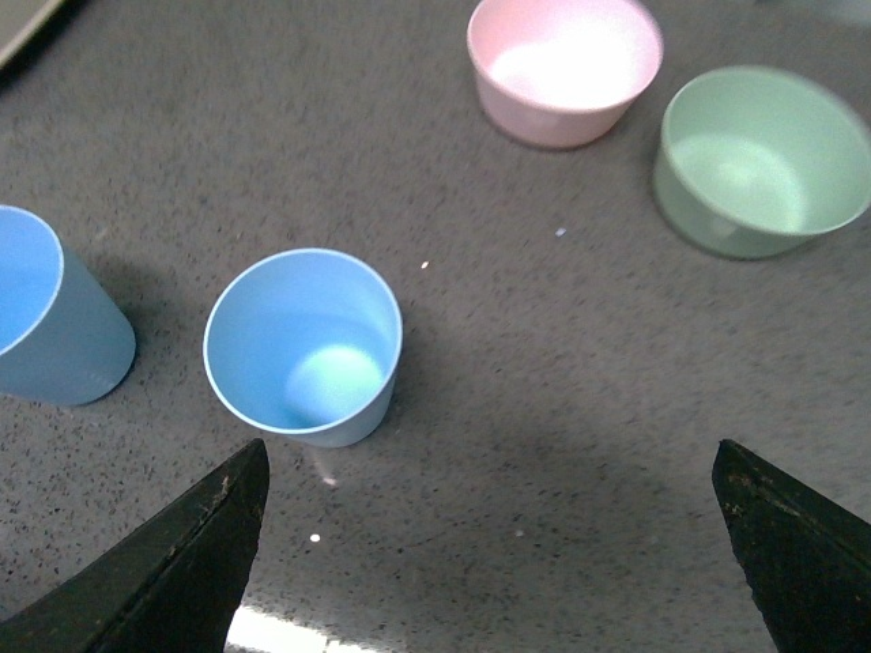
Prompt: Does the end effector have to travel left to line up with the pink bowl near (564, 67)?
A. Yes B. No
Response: B.

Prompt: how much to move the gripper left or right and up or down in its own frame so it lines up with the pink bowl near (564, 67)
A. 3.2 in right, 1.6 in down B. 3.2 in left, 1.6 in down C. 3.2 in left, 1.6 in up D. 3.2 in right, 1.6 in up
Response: D.

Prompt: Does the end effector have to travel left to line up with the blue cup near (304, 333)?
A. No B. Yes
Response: B.

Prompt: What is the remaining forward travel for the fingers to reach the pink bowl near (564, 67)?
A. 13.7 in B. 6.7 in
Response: A.

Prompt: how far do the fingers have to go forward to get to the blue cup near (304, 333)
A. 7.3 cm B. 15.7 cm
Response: B.

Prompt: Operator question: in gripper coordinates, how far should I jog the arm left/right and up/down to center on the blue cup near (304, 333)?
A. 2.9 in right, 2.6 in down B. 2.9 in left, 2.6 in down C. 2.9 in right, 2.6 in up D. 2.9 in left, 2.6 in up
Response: B.

